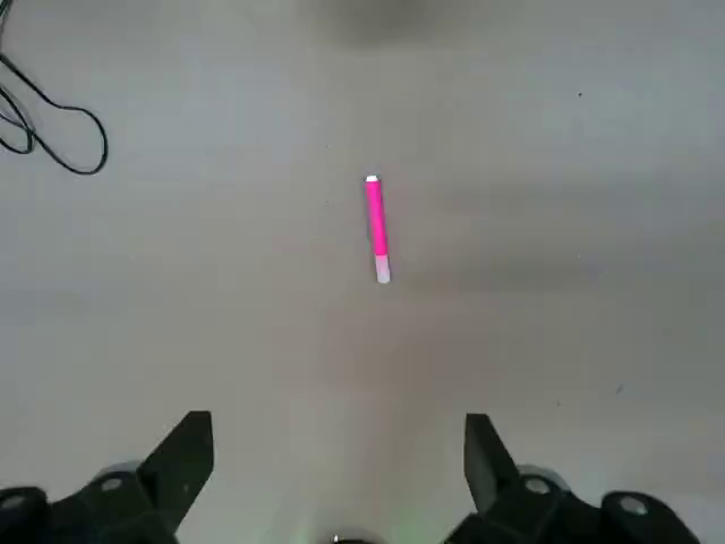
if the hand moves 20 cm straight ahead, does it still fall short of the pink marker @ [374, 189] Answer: Yes
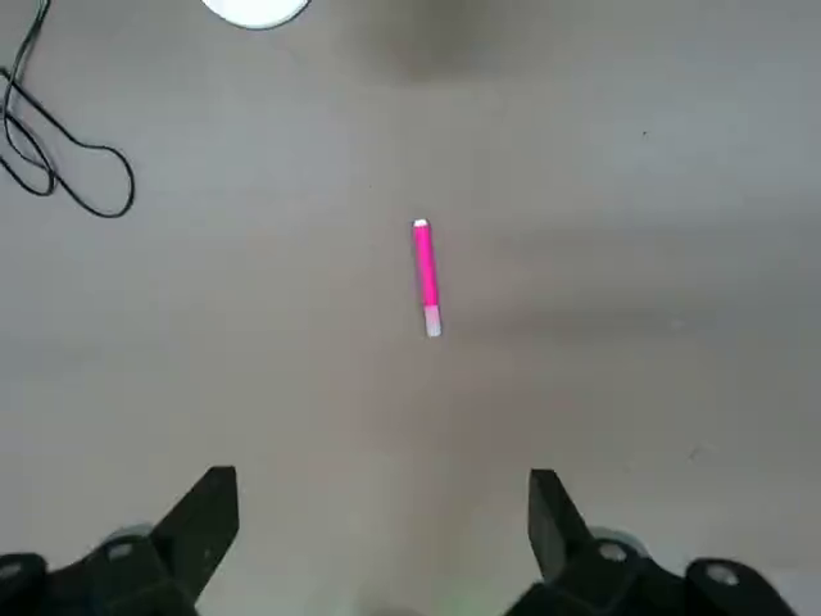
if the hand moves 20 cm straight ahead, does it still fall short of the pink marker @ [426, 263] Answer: Yes
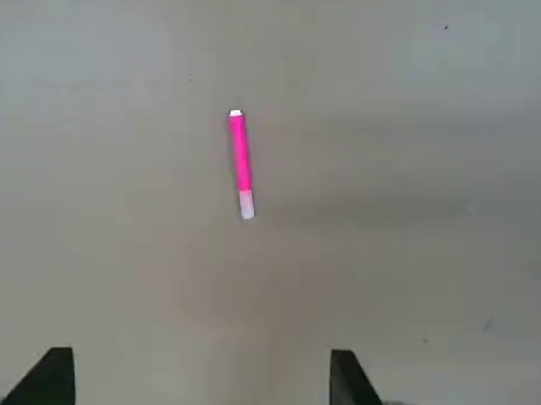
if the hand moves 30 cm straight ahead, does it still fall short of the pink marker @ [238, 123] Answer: Yes
